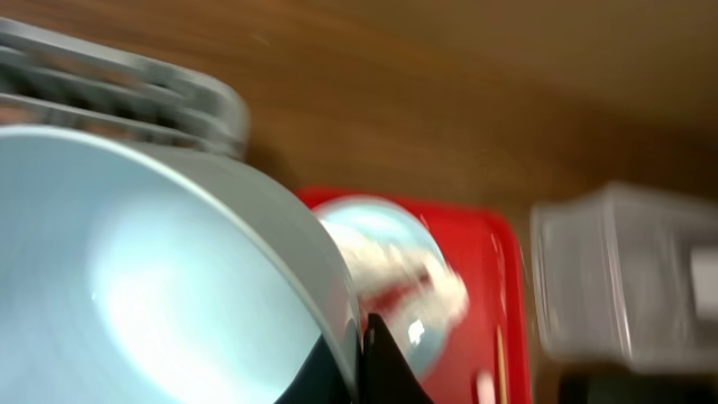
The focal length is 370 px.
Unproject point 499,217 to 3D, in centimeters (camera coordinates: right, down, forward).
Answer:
(17.7, 1.8, 45.9)

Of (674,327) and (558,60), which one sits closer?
(558,60)

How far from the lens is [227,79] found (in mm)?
361

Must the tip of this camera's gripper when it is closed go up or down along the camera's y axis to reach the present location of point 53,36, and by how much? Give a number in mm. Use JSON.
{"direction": "up", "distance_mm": 136}

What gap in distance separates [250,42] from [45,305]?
0.33m

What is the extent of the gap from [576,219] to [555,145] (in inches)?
6.20

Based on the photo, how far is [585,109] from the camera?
58.5cm

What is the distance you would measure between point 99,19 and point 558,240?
54.4 centimetres

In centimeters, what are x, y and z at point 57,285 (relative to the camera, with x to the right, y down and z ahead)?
(-9.8, 2.7, 11.7)

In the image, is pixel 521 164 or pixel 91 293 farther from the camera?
pixel 521 164

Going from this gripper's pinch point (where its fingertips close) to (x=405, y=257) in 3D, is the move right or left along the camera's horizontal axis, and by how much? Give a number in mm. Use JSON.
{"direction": "right", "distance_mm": 47}

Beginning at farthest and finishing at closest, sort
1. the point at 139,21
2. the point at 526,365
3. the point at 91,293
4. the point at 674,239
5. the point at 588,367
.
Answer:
the point at 674,239 → the point at 588,367 → the point at 526,365 → the point at 139,21 → the point at 91,293

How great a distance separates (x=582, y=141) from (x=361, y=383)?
0.62 m

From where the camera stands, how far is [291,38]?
1.309 feet

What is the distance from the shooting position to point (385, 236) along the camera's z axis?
37.7cm

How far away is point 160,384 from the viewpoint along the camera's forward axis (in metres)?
0.13

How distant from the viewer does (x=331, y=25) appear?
0.42m

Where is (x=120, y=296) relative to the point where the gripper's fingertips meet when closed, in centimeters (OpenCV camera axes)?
(-8.3, -0.1, 3.1)

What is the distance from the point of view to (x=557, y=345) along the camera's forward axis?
0.45m

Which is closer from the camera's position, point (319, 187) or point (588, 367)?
point (319, 187)

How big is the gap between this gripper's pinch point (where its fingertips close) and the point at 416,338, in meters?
0.28

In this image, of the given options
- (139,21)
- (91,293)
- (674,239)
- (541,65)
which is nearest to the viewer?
(91,293)

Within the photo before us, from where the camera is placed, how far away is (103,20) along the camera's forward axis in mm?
327

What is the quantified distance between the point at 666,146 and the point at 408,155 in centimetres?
55.7

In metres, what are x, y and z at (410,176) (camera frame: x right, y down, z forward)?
(0.059, -0.031, 0.422)

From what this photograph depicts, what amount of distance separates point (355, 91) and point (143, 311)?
0.34 m

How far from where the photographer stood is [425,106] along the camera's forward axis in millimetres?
455
